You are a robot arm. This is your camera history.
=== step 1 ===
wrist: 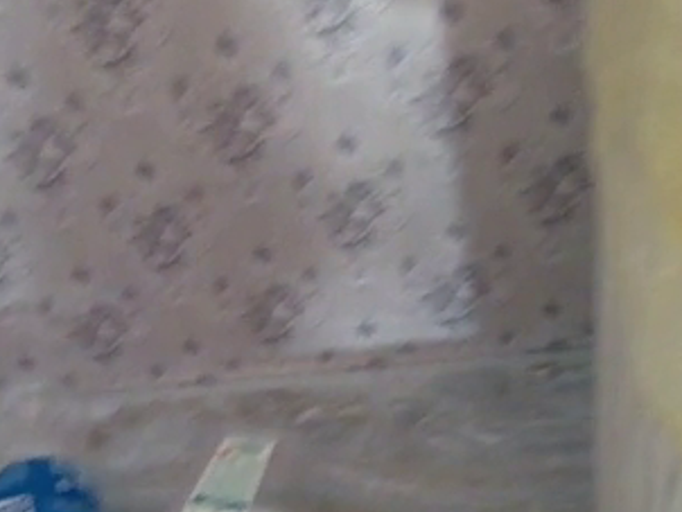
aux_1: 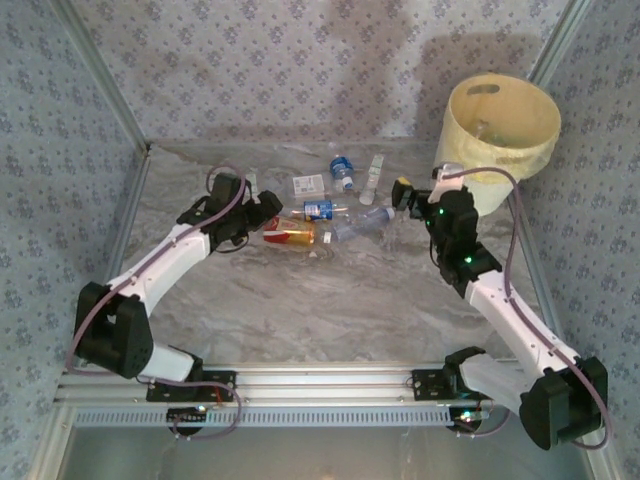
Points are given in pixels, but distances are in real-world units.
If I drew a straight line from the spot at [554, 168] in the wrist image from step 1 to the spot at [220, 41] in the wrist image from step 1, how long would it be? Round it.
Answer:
20 cm.
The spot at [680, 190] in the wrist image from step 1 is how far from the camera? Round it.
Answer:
22 cm.
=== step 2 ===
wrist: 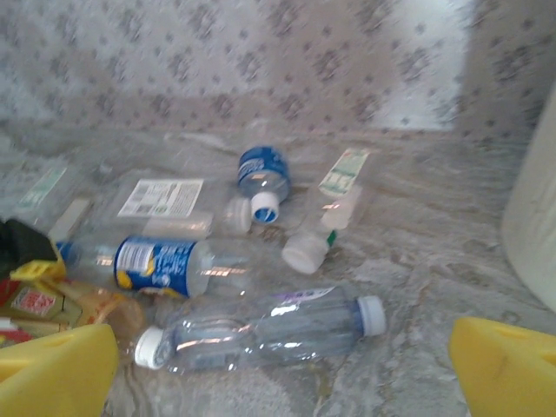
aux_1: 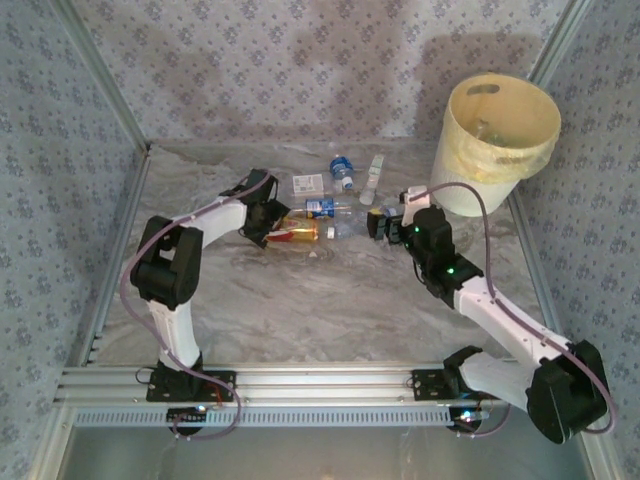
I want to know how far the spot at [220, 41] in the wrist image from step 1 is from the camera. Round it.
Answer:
47 cm.
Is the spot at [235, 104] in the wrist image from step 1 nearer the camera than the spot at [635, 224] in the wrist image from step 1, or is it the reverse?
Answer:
The spot at [635, 224] in the wrist image from step 1.
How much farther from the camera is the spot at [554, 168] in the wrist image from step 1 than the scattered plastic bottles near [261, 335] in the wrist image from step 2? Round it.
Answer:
21 cm.
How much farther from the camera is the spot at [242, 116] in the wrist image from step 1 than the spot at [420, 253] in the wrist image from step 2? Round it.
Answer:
14 cm.
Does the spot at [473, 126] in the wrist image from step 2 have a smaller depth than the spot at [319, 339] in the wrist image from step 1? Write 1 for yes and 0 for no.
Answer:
1
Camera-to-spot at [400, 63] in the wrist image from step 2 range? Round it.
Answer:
45 cm.
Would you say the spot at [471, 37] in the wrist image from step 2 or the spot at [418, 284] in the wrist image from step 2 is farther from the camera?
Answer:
The spot at [471, 37] in the wrist image from step 2.
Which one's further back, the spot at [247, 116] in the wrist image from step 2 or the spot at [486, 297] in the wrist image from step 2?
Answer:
The spot at [247, 116] in the wrist image from step 2.
